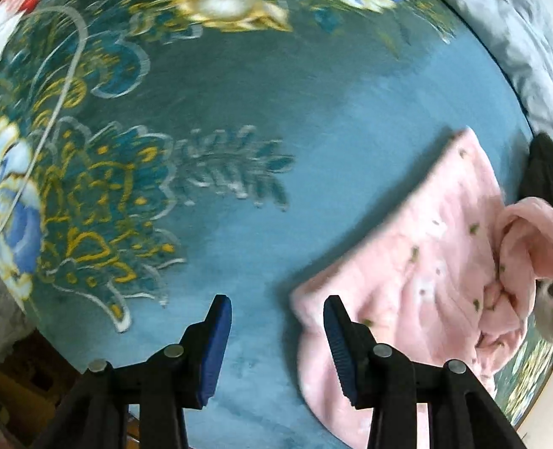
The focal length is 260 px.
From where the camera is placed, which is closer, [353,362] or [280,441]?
[353,362]

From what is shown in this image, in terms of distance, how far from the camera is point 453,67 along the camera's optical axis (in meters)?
0.267

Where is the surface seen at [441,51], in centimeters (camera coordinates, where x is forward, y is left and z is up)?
(26.1, -24.3, 25.8)

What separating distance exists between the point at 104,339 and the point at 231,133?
7.93 inches

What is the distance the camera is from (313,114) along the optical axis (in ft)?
0.702

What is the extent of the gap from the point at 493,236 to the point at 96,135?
46.6cm

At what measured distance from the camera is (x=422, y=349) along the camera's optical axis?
0.748 ft

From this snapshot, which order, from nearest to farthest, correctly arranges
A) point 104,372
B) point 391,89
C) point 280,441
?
point 104,372, point 280,441, point 391,89

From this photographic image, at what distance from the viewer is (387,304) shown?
19.4 centimetres

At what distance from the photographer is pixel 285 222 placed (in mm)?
207

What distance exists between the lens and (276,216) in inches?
8.09

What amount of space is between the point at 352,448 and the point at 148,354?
26.3 centimetres

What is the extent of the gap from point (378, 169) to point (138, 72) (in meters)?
0.238

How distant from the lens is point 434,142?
9.85 inches

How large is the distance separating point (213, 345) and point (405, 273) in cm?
18.7

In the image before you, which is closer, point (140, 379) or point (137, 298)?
point (140, 379)

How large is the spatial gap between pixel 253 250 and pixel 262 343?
81 mm

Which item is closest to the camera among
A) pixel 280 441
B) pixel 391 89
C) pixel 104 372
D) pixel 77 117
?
pixel 104 372

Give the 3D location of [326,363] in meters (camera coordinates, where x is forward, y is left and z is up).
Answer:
(0.191, -0.042, -0.115)

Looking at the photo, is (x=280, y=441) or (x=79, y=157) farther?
(x=280, y=441)

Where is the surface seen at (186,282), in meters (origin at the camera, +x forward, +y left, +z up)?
(0.188, 0.069, -0.044)

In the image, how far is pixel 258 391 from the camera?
0.202 meters

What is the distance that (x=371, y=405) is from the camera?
6.1 centimetres
